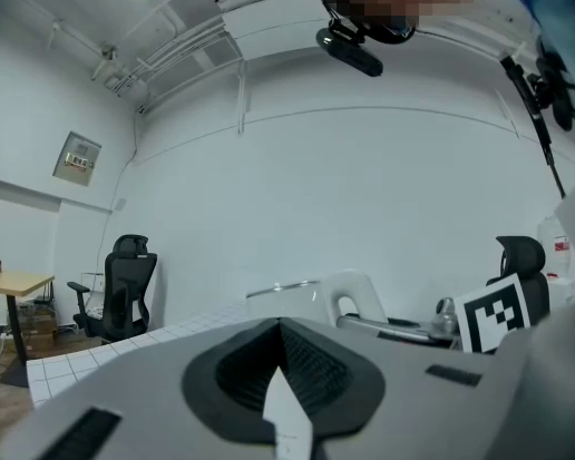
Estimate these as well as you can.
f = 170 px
the spot at (x=271, y=179) distance to camera (centimeters)	109
camera-to-spot at (x=216, y=201) distance (centimeters)	113
the spot at (x=196, y=277) camera depth (centimeters)	108
measured depth of the spot at (x=144, y=116) (centimeters)	149
the spot at (x=127, y=290) camera depth (centimeters)	75
